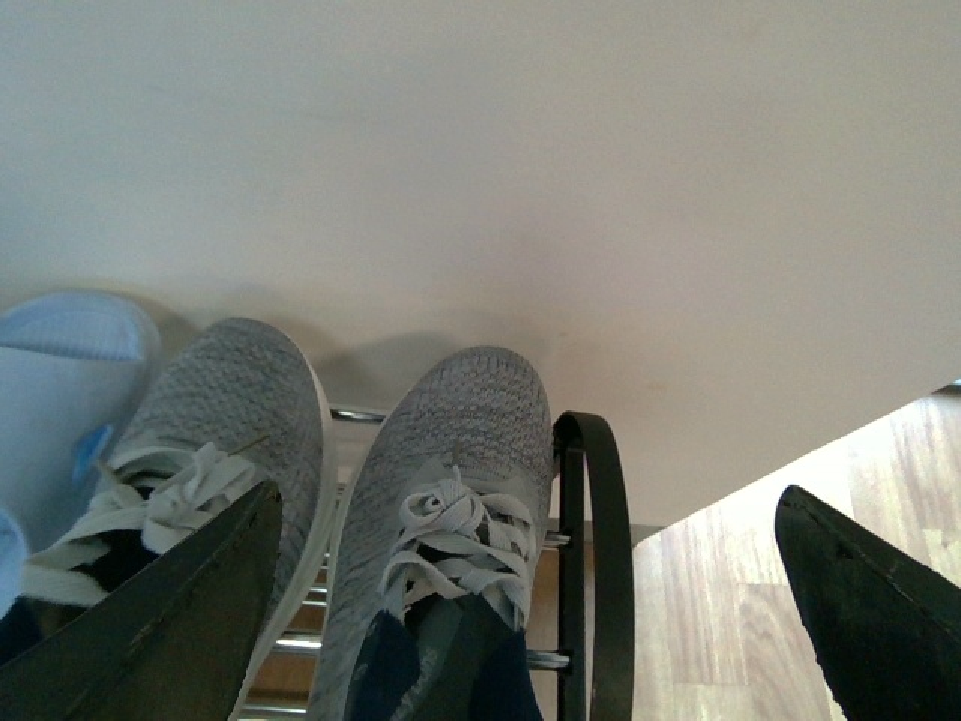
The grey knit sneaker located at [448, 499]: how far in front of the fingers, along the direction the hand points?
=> Projected onto the approach axis, the distance from the fingertips to the grey knit sneaker located at [448, 499] comes to 9.0 cm.
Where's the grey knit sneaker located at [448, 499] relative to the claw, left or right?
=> To grasp the grey knit sneaker located at [448, 499], the jaws have to slide left.
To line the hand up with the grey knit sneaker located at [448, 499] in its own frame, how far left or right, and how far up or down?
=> The alignment correction needed for the grey knit sneaker located at [448, 499] in the gripper's frame is 2.0 cm left and 8.2 cm down.
